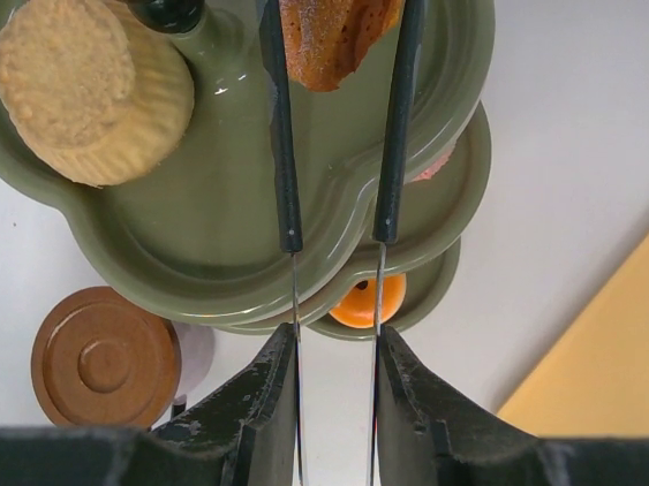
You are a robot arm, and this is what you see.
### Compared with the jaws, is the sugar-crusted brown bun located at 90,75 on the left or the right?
left

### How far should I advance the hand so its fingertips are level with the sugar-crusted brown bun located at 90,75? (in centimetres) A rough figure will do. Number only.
7

